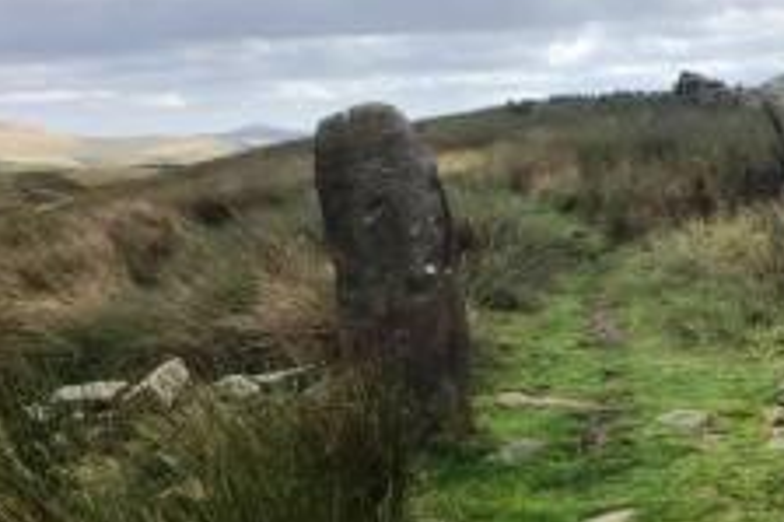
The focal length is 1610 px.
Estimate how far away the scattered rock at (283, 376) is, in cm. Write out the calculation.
Edges: (255, 382), (320, 368)
True size ~ 33.8 cm
Apparent size = sqrt((320 - 255)**2 + (382 - 368)**2) = 66 px
Depth = focal length * true size / apparent size = 1610 * 33.8 / 66 = 824.5 cm
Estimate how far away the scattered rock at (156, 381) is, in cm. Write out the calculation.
Edges: (129, 401), (182, 358)
True size ~ 31.9 cm
Apparent size = sqrt((182 - 129)**2 + (401 - 358)**2) = 68 px
Depth = focal length * true size / apparent size = 1610 * 31.9 / 68 = 755.3 cm
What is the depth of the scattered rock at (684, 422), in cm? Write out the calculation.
Edges: (656, 419), (712, 421)
True size ~ 27.7 cm
Apparent size = sqrt((712 - 656)**2 + (421 - 419)**2) = 56 px
Depth = focal length * true size / apparent size = 1610 * 27.7 / 56 = 796.4 cm
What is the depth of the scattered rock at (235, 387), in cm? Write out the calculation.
Edges: (214, 386), (262, 387)
True size ~ 21.3 cm
Apparent size = sqrt((262 - 214)**2 + (387 - 386)**2) = 48 px
Depth = focal length * true size / apparent size = 1610 * 21.3 / 48 = 714.4 cm
